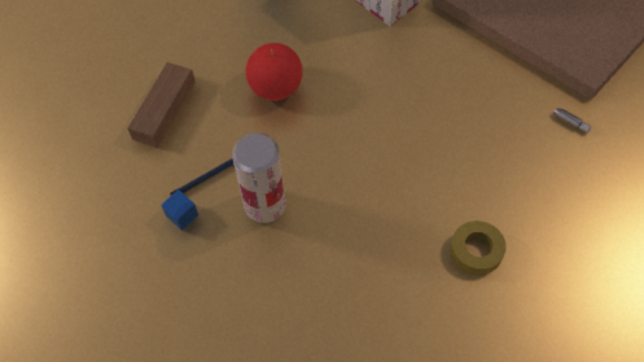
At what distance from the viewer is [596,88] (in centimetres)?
101.5

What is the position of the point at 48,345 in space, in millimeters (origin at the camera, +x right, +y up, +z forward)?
(-324, -195, 880)

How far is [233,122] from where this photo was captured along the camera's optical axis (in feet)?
3.376

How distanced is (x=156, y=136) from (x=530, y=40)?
0.519 metres

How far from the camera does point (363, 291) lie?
909 mm

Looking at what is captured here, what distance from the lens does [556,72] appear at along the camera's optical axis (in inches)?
40.99

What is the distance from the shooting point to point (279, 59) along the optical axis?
99.2cm

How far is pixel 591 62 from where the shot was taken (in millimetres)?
1035

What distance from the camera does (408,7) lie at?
1.104 metres

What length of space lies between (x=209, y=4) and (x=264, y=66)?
20.8 cm

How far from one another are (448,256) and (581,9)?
1.346 ft

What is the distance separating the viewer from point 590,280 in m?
0.912

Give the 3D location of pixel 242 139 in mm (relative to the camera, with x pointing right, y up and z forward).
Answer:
(-90, 47, 857)

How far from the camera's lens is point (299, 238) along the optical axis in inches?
37.15

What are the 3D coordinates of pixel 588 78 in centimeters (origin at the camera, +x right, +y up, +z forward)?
(34.4, 13.3, 102.3)
